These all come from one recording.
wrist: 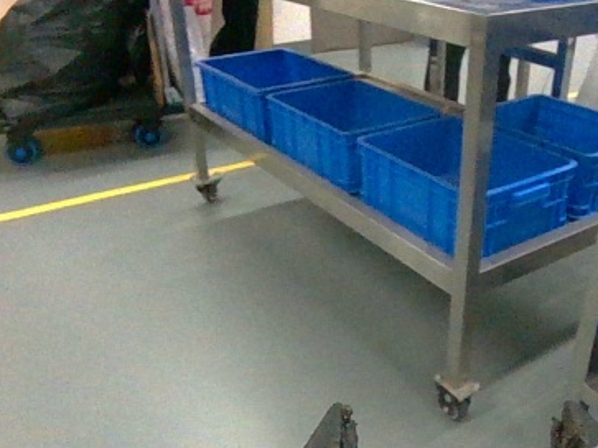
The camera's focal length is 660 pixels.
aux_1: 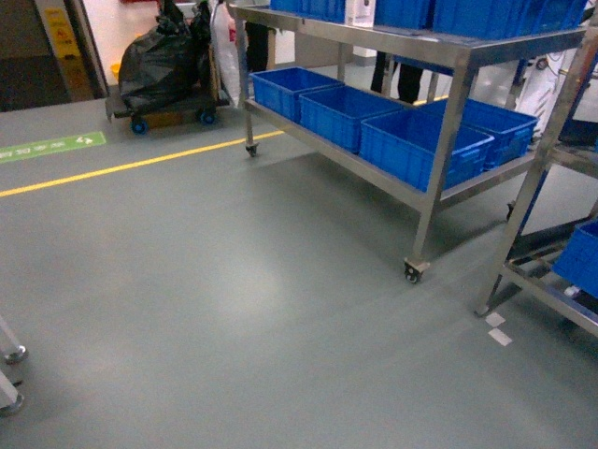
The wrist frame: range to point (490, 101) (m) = 1.2
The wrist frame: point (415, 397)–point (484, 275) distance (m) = 0.4
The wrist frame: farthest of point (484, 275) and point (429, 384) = point (429, 384)
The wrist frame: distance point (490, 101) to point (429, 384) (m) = 0.8
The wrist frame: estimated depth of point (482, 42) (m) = 1.1
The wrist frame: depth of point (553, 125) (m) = 1.9
